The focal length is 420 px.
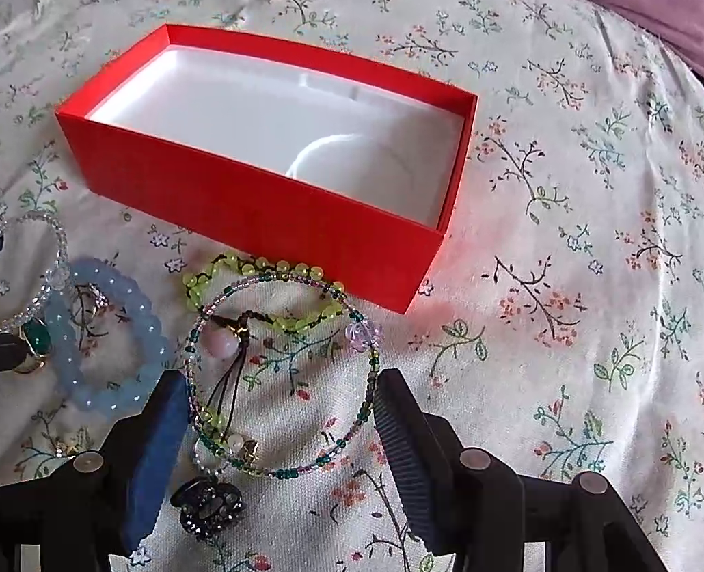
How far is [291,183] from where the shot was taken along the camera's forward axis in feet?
0.454

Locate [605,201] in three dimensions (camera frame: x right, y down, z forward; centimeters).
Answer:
(16.2, -5.0, 22.6)

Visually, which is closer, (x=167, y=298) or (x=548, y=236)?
(x=167, y=298)

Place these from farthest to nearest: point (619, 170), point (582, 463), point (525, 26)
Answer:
point (525, 26)
point (619, 170)
point (582, 463)

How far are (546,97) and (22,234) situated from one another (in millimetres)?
356

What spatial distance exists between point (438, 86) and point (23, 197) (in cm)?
22.8

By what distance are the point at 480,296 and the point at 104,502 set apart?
0.550 ft

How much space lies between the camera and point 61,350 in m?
0.150

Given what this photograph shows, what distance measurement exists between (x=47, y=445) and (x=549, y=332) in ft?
0.731

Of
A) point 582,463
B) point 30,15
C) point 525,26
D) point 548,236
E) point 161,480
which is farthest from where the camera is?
point 30,15

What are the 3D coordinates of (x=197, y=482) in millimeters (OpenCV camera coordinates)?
(-51, 68, 127)

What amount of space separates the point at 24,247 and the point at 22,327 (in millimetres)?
55

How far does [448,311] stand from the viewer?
18.1cm

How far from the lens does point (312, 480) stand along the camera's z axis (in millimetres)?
138

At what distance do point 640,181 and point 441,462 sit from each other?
0.266m

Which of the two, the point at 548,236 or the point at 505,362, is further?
the point at 548,236

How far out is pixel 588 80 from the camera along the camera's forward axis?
27.6cm

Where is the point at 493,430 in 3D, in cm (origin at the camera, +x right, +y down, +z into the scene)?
(5.7, 5.7, 15.4)

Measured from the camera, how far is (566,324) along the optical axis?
0.594 ft

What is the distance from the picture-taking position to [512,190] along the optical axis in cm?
22.2

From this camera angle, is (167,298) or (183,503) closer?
(183,503)

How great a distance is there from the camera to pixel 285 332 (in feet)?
0.555

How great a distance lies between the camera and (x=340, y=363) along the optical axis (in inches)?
6.42
